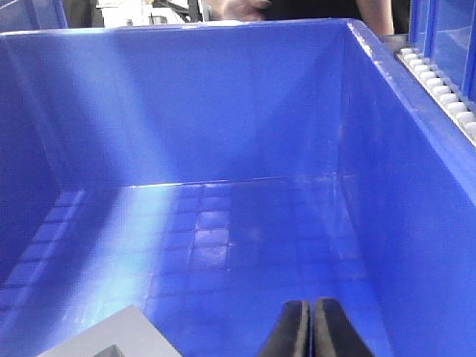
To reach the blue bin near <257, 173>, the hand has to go left.
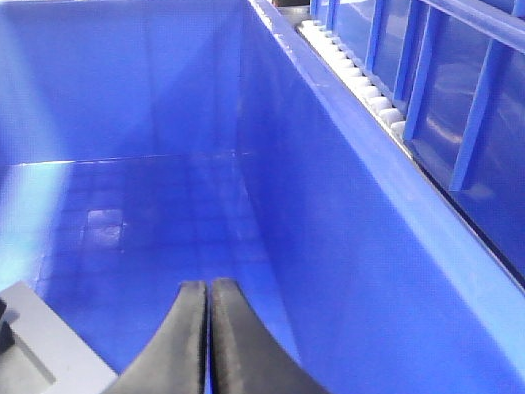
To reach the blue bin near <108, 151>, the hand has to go left.
